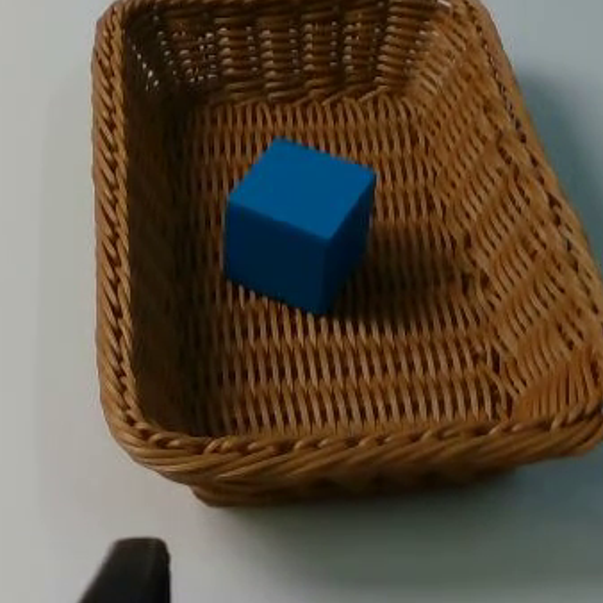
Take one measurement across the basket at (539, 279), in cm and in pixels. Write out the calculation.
Physical span ≈ 20.0 cm
Edge pixels: (97, 257), (569, 207)
Span in the image = sqrt((569 - 97)^2 + (257 - 207)^2) = 475 px
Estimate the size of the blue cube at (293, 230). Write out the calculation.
Physical span ≈ 7.0 cm
Edge pixels: (271, 296), (321, 151)
Span in the image = sqrt((321 - 271)^2 + (296 - 151)^2) = 153 px
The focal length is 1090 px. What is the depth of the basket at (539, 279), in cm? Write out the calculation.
Distance = focal length * physical span / span in the image = 1090 * 20.0 / 475 = 45.9 cm
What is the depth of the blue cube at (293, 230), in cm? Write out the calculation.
Distance = focal length * physical span / span in the image = 1090 * 7.0 / 153 = 49.9 cm
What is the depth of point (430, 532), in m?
0.44
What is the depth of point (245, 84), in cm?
60.4
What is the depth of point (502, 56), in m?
0.54
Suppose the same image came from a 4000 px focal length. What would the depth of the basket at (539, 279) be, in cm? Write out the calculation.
Distance = focal length * physical span / span in the image = 4000 * 20.0 / 475 = 168.4 cm
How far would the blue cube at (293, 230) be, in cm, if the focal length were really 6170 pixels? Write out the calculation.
Distance = focal length * physical span / span in the image = 6170 * 7.0 / 153 = 282.3 cm
